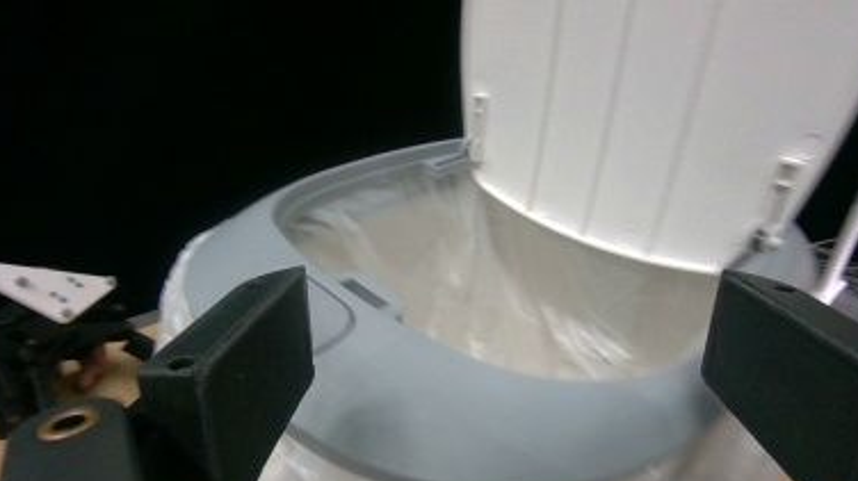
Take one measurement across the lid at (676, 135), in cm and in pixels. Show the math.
Physical size ≈ 16.2 cm
Endpoints: (466, 135), (840, 135)
Size in pixels = 840 - 466 = 374 px
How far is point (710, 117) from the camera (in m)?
0.180
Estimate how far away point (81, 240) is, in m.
1.093
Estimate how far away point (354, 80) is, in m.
1.379
